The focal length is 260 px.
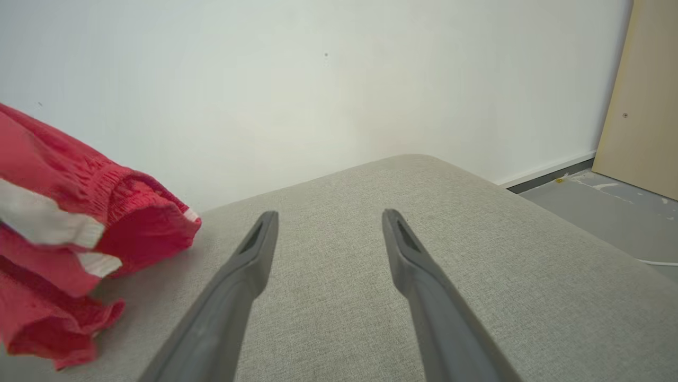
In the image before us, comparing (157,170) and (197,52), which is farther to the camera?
(157,170)

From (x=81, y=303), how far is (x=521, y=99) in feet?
3.34

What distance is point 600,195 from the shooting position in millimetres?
760

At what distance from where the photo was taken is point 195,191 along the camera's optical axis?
0.62 m

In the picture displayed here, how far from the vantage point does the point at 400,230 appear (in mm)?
97

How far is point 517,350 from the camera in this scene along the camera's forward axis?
17.0cm

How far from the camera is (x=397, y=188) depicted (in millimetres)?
389

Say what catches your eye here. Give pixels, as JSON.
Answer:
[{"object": "elastic waistband", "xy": [127, 182]}]

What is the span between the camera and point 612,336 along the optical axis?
16.3 centimetres

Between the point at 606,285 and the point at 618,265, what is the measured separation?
0.03m

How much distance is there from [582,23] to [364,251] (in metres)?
0.98

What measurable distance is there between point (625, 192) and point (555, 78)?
0.41 meters

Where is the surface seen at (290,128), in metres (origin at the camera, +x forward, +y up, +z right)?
(0.622, 0.198, -0.118)

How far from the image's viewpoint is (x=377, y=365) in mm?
181

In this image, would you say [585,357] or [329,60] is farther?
[329,60]

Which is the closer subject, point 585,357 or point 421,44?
point 585,357

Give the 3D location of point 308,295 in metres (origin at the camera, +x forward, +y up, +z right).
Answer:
(0.237, -0.077, -0.029)

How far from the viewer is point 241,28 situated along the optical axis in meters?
0.52
